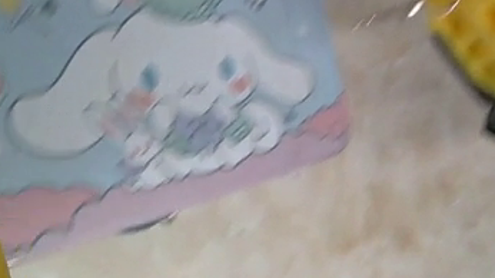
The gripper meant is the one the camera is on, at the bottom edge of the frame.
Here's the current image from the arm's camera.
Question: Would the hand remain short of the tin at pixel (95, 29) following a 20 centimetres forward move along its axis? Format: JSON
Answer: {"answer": false}

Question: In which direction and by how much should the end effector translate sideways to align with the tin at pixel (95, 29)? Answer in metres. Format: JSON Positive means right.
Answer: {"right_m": -0.064}

